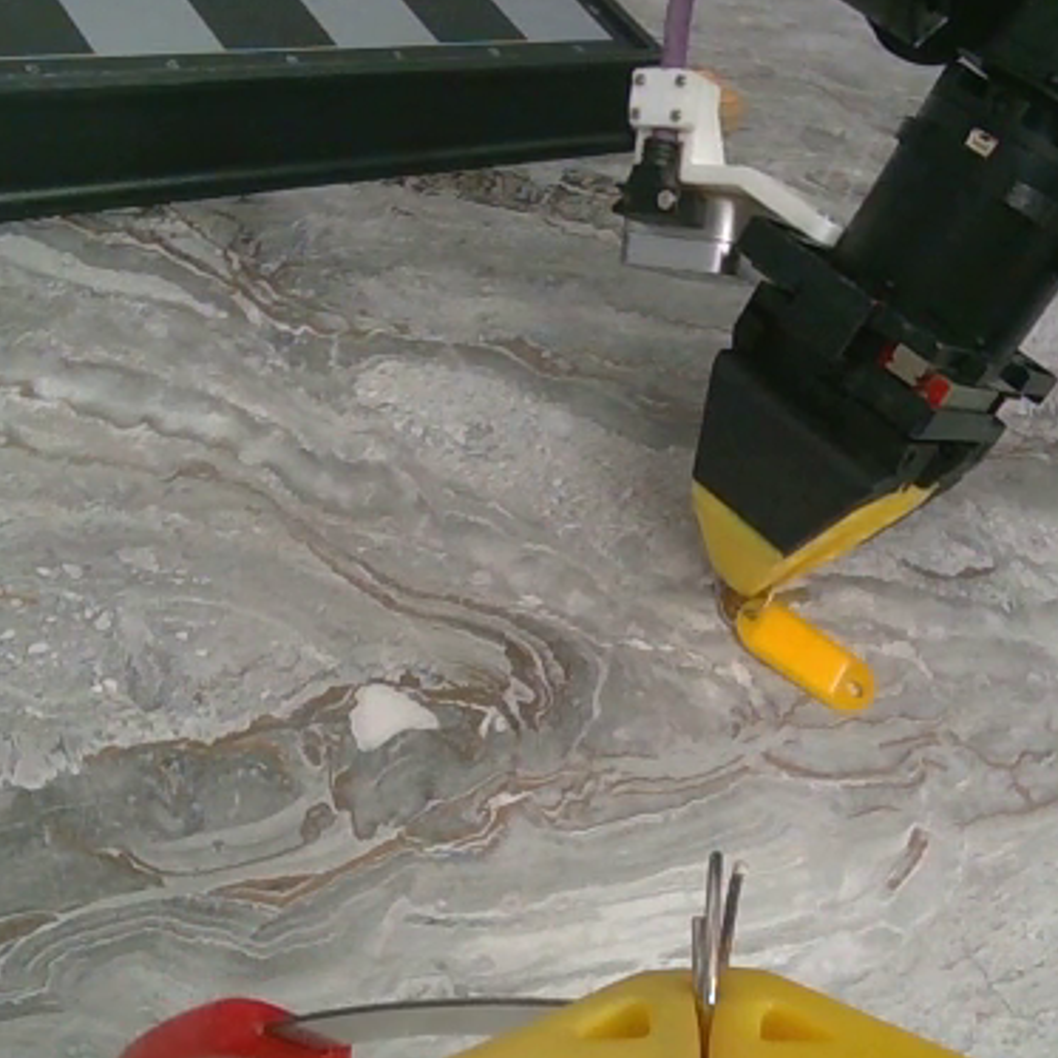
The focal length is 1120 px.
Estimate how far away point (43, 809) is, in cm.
24.2
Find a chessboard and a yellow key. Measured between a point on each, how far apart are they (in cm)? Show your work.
Chessboard: pixel (185, 52), depth: about 34.8 cm
Yellow key: pixel (806, 659), depth: about 33.9 cm
Gap in the image plane: about 27.3 cm
Depth gap = 34.8 - 33.9 = 0.9 cm
Distance = sqrt(gap in the image plane^2 + depth gap^2) = sqrt(27.3^2 + 0.9^2) = 27.3 cm
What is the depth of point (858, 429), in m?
0.289
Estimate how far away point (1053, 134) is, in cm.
26.5
